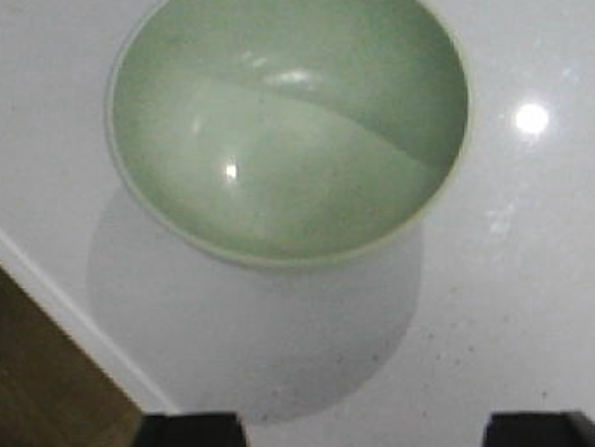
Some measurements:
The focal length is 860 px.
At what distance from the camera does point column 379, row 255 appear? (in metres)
0.350 m
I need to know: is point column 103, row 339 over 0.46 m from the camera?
No
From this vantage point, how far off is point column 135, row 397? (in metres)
0.334 m
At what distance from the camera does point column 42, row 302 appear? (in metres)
0.353 m
